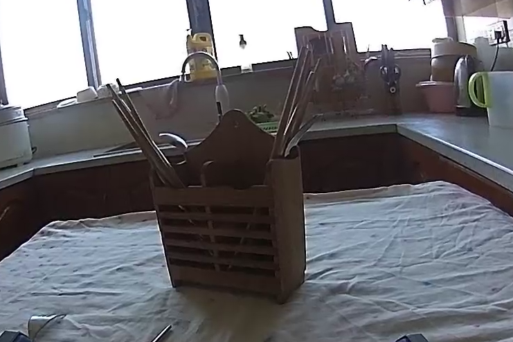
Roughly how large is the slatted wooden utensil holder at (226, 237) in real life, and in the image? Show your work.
Physical size ≈ 18.6 cm
Opposite edges: (224, 117), (232, 291)
Apparent size = √((232 - 224)² + (291 - 117)²) = 174 px
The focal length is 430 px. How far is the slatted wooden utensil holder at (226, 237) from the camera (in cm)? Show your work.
Depth = focal length · physical size / apparent size = 430 · 18.6 / 174 = 46.0 cm
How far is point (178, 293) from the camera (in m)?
0.453
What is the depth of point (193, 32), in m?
2.065
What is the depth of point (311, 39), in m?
1.703
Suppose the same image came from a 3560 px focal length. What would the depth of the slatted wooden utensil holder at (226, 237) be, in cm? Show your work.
Depth = focal length · physical size / apparent size = 3560 · 18.6 / 174 = 380.6 cm
